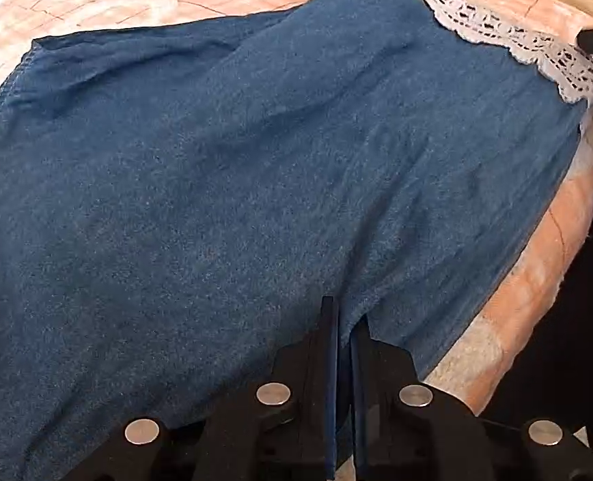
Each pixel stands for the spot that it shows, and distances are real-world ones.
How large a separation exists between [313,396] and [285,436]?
0.037 ft

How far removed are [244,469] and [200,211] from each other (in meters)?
0.093

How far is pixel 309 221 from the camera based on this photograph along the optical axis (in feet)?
0.452

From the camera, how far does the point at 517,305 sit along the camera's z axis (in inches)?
6.11

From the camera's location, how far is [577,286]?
17.2 cm

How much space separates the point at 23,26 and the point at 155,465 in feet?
1.336

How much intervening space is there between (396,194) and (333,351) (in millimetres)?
71

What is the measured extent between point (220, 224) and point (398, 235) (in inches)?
2.32

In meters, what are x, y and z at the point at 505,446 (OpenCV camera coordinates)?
(0.038, 0.040, 0.065)

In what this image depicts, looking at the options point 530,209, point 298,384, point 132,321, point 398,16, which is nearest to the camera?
point 298,384

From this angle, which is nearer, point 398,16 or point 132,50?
point 132,50

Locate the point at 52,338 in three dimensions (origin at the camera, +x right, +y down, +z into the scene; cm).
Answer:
(-7.3, 3.0, 10.7)

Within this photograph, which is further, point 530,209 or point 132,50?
point 132,50

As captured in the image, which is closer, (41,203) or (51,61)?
(41,203)

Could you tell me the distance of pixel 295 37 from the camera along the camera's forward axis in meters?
0.188

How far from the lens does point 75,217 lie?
12.9 cm

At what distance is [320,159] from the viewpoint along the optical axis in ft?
0.503

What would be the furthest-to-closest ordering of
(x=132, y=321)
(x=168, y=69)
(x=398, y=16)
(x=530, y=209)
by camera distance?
(x=398, y=16), (x=168, y=69), (x=530, y=209), (x=132, y=321)

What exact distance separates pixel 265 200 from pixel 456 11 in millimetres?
192

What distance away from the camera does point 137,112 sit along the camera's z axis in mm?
162

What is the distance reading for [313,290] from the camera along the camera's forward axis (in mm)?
123

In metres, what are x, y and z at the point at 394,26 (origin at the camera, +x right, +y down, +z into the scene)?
(0.052, -0.116, 0.203)

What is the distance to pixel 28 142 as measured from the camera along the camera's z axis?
150 mm
